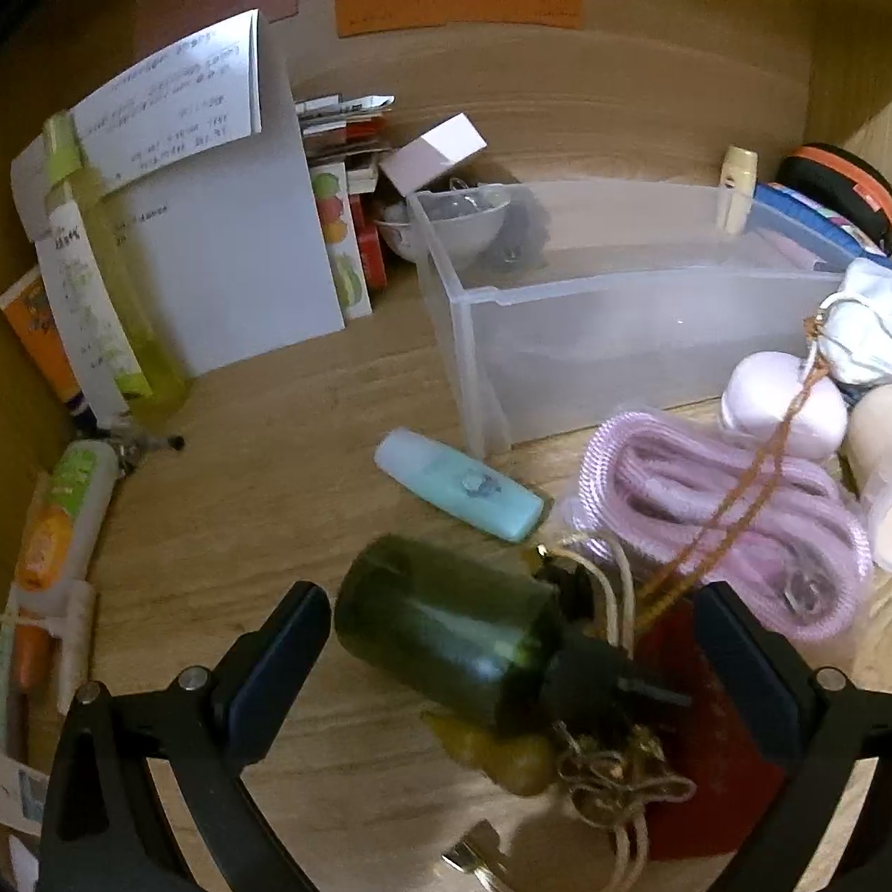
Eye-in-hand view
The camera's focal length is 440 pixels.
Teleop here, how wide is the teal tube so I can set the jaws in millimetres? 23mm
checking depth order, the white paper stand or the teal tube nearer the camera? the teal tube
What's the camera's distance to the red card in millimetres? 87mm
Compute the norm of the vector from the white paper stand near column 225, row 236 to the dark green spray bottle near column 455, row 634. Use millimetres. 255mm
